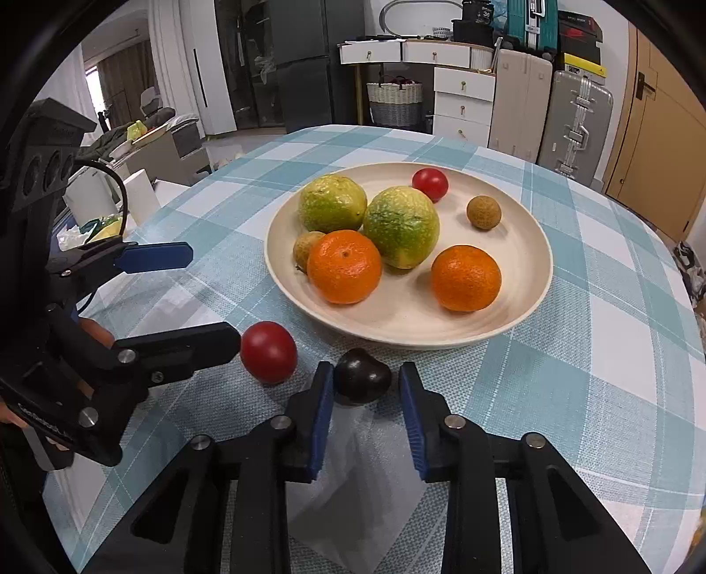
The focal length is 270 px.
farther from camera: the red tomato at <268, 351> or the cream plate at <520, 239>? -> the cream plate
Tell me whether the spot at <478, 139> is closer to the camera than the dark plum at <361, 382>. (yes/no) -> no
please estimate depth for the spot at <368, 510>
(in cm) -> 9.6 centimeters
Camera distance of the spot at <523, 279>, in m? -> 0.166 meters
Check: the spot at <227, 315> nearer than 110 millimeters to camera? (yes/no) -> no
